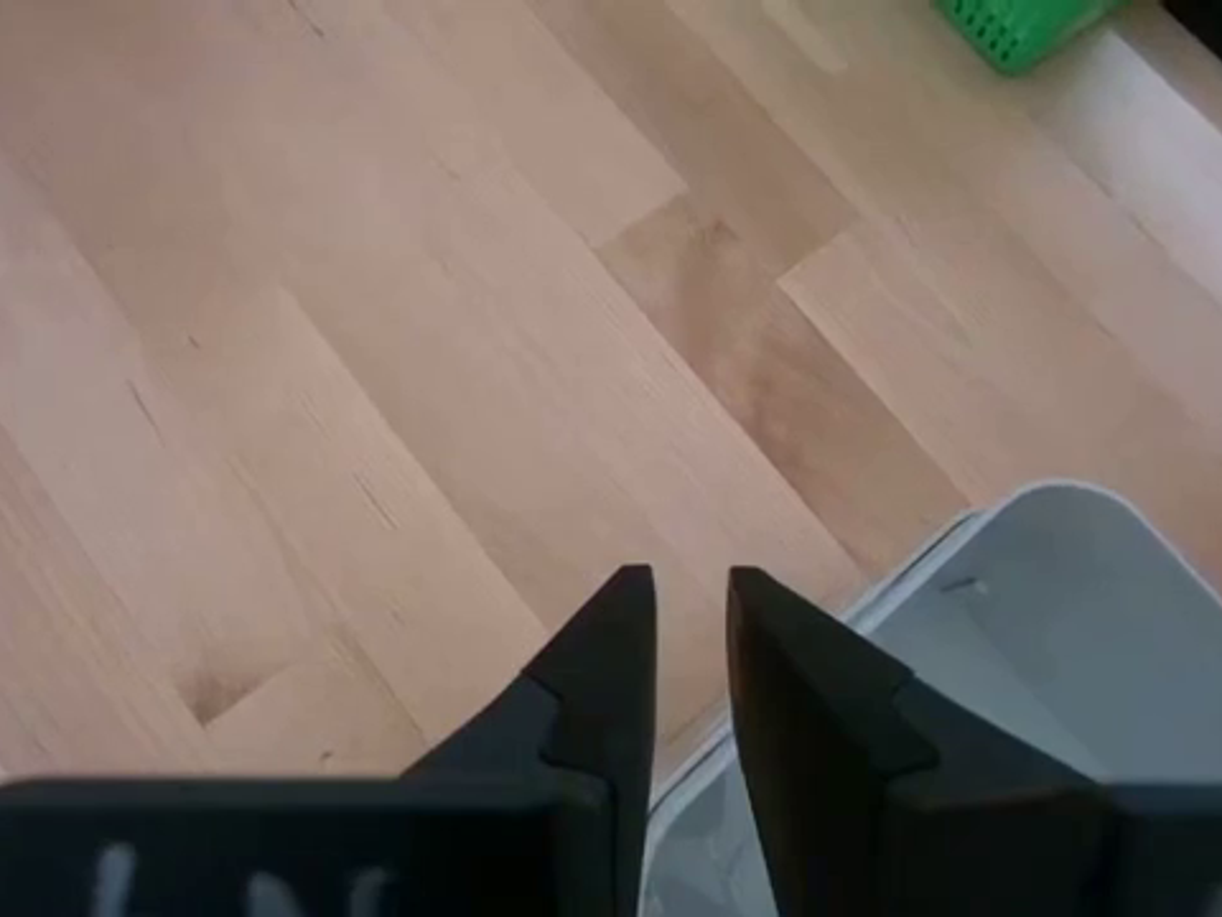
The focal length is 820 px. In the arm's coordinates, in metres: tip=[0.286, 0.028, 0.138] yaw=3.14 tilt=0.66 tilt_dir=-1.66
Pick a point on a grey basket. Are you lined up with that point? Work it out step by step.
Grey basket: pixel (1083, 663)
Where the gripper would land if it went straight down: (633, 666)
Error right in the picture: about 0.125 m
Error up in the picture: about 0.000 m
Picture right, in the arm's axes = (cos(yaw), sin(yaw)) = (cos(3.14), sin(3.14)) = (-1.000, 0.002)
Picture up, in the arm's axes = (-sin(yaw), cos(yaw)) = (-0.002, -1.000)
Move = error right * picture right + error up * picture up = 0.125 * (-1.000, 0.002) + 0.000 * (-0.002, -1.000) = (-0.125, 0.000) m
New position = tip + move = (0.286, 0.028) + (-0.125, 0.000) = (0.161, 0.028) m
Distance to move = sqrt((-0.125)^2 + 0.000^2) = 0.125 m
Lined up (within 0.02 m)? 0.125 >= 0.02, so no
